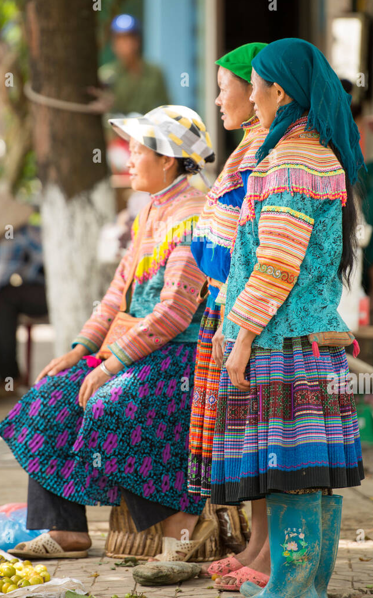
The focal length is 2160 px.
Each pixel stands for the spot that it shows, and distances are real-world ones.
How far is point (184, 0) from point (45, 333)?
12.3 meters

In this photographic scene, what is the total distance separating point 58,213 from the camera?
512 inches

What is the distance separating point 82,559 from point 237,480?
1.95 meters

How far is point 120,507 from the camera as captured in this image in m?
8.51

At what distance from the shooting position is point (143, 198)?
1271cm

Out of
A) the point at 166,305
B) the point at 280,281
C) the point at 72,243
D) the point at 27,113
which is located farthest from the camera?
the point at 27,113

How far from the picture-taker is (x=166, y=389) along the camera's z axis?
8.24 meters

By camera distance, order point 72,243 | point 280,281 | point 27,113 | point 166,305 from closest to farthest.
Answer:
point 280,281
point 166,305
point 72,243
point 27,113

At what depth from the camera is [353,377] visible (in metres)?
7.70

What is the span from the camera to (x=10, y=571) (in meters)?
7.57

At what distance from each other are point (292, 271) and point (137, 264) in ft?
7.46

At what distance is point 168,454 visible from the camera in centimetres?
822

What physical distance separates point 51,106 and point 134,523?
4912 mm

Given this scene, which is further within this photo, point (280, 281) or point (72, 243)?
point (72, 243)

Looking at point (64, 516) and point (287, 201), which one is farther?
point (64, 516)

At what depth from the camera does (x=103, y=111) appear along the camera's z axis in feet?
41.7

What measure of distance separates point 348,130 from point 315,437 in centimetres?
99

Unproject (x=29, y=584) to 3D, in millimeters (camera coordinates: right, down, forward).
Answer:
(-541, 985, 7468)

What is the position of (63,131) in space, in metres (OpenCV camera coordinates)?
(-0.73, -1.00, 12.82)

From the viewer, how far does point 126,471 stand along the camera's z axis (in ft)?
26.7

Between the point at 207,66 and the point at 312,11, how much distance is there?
1.13 m

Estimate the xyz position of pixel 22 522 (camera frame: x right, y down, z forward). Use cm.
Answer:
(-66, 90, 869)

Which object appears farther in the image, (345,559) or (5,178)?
(5,178)
